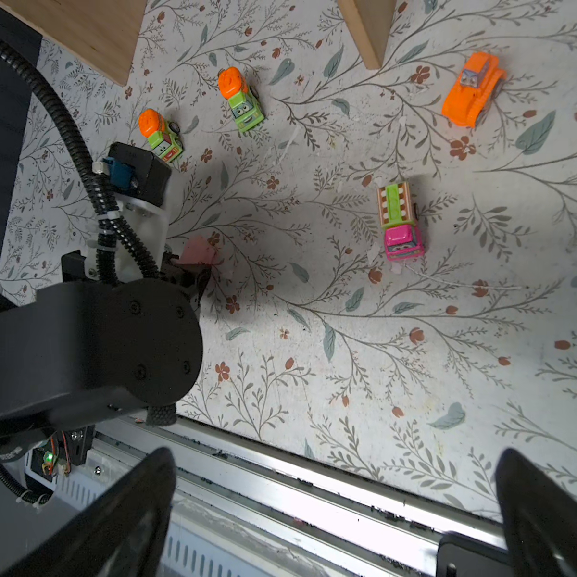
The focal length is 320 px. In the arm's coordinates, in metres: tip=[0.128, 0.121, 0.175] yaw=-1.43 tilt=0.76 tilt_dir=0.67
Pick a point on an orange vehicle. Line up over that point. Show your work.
Orange vehicle: at (479, 81)
Going straight down, the gripper lands at: (427, 387)
Error right in the image ≈ 0.050 m
Error up in the image ≈ 0.203 m
Image right, in the arm's axes = (cos(yaw), sin(yaw)) = (cos(-1.43), sin(-1.43)) = (0.140, -0.990)
Image up, in the arm's axes = (-sin(yaw), cos(yaw)) = (0.990, 0.140)
Move = error right · image right + error up · image up = 0.050 · (0.140, -0.990) + 0.203 · (0.990, 0.140) = (0.208, -0.021) m
New position = tip + move = (0.128, 0.121) + (0.208, -0.021) = (0.336, 0.100) m
Length of the move = √(0.208² + (-0.021)²) = 0.209 m
Lined up already (within 0.02 m)? 0.209 ≥ 0.02, so no
